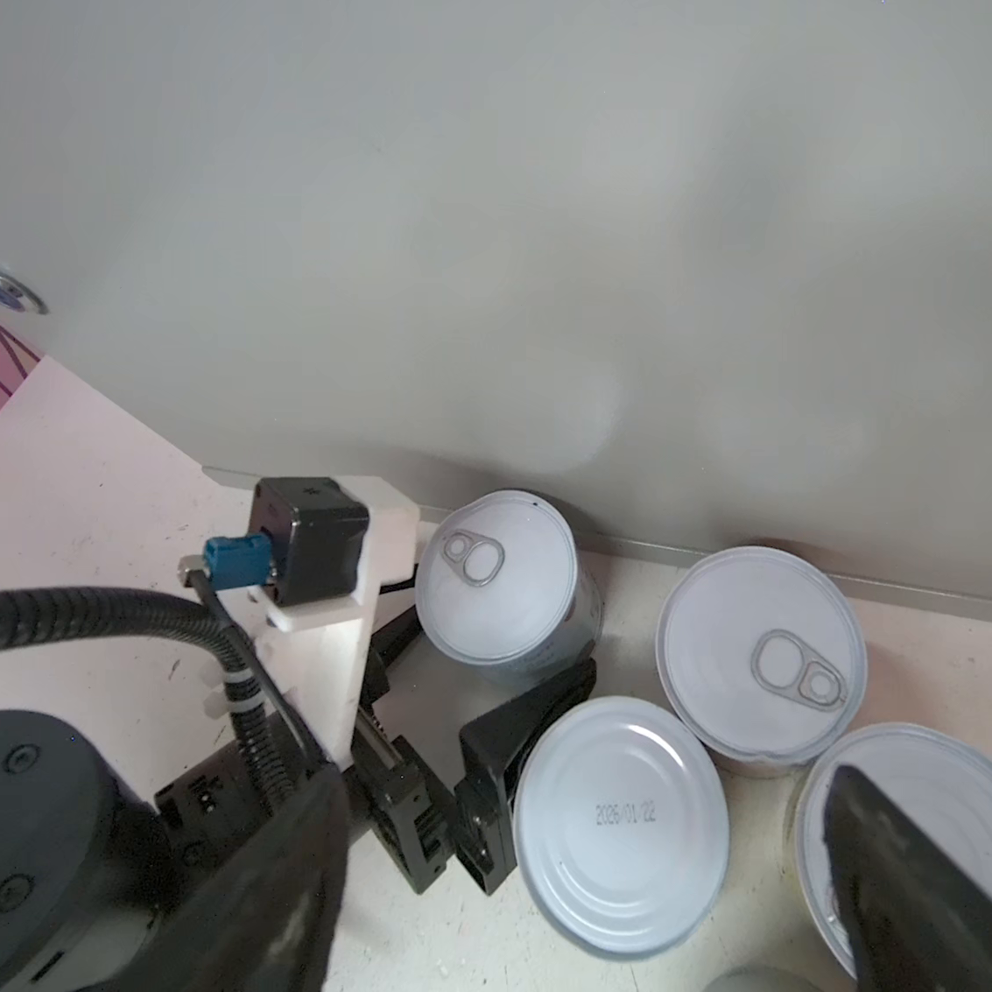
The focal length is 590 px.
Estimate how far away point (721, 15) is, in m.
0.098
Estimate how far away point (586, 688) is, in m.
0.262
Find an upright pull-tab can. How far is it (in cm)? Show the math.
Location: (498, 579)
Edge pixels: (468, 503), (533, 673)
Size in pixels = sqrt((533 - 468)^2 + (673 - 503)^2) = 182 px
True size: about 7.9 cm
Depth = focal length * true size / size in pixels = 590 * 7.9 / 182 = 25.6 cm
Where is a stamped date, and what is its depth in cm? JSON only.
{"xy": [624, 812], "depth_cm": 20.5}
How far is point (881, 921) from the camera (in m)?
0.078
